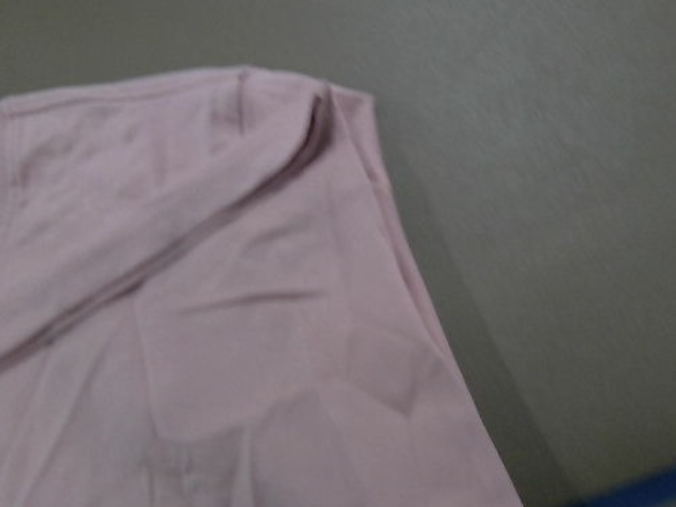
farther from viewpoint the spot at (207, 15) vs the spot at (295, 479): The spot at (207, 15).
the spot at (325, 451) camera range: 9 inches.
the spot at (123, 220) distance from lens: 11 inches.
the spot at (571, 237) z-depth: 9 inches.
